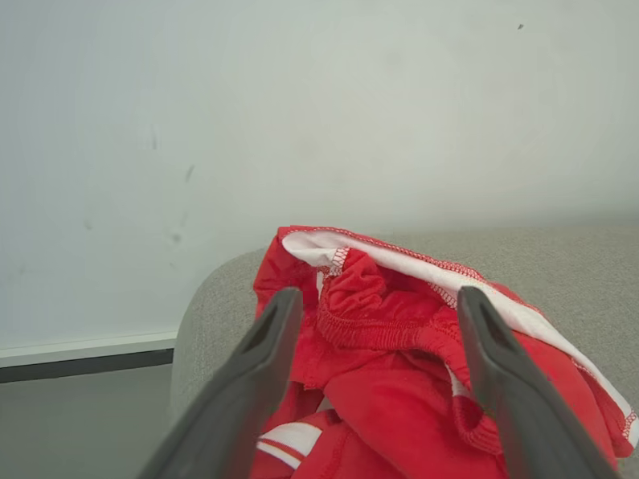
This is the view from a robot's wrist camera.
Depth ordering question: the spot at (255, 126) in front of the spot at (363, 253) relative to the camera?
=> No
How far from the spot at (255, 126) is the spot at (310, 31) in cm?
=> Around 11.0 cm
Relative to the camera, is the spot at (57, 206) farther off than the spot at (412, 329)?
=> Yes
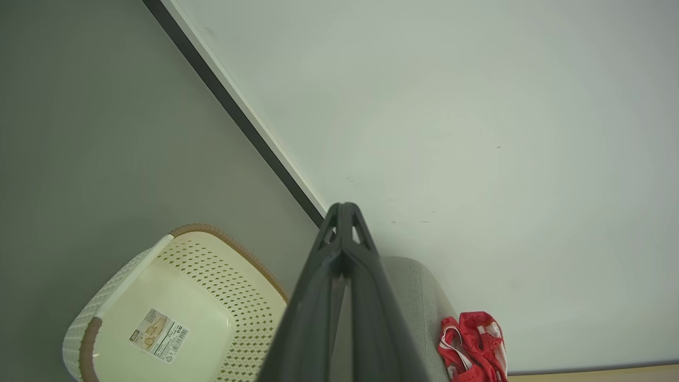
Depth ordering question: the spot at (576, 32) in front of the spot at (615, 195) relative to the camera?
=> Yes
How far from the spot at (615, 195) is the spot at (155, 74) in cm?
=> Around 110.3 cm
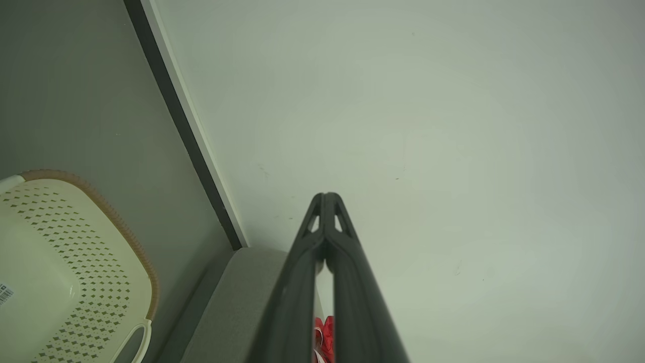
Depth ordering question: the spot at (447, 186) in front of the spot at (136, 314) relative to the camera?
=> No
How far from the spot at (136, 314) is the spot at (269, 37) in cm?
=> Around 58.0 cm
